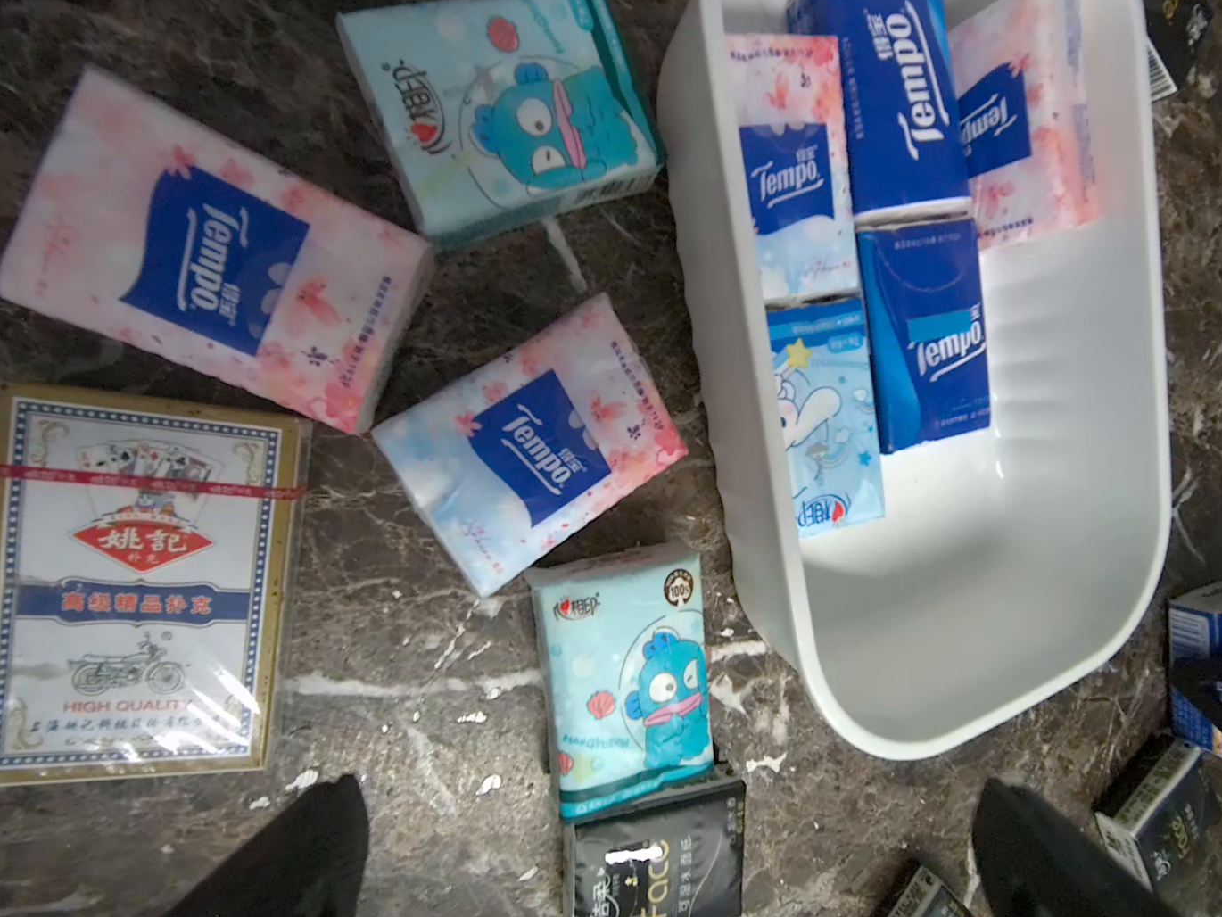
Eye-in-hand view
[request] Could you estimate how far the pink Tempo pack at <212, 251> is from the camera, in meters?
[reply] Around 0.137 meters.
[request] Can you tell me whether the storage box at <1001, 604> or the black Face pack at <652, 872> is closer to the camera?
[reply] Should be the black Face pack.
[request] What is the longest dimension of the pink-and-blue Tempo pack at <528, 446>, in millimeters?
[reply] It comes to about 73 millimeters.
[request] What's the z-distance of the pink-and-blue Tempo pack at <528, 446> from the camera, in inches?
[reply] I'd say 6.6 inches.
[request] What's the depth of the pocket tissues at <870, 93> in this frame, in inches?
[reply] Around 7.7 inches.
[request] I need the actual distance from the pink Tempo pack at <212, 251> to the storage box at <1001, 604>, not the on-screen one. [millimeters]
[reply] Approximately 282 millimeters.
